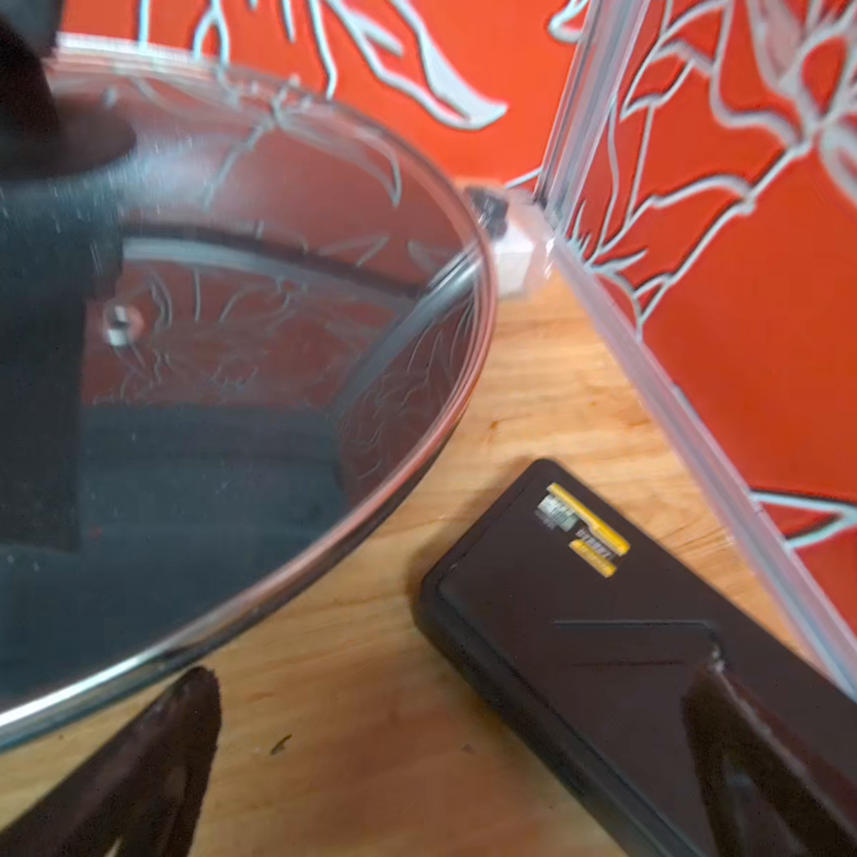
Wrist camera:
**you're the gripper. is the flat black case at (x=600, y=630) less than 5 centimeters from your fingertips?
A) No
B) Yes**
A)

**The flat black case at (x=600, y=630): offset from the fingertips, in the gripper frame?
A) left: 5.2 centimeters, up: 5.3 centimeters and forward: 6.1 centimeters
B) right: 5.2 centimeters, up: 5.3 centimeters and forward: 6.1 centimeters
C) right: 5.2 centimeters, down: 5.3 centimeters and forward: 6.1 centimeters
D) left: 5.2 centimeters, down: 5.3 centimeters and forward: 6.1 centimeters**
C)

